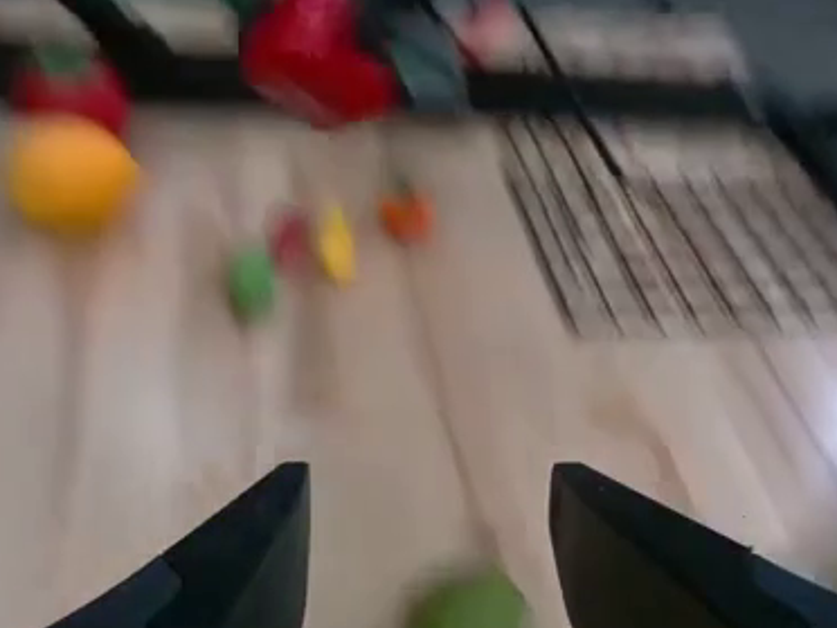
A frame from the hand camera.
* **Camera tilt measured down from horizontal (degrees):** 44
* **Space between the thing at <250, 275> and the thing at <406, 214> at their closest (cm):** 9.1
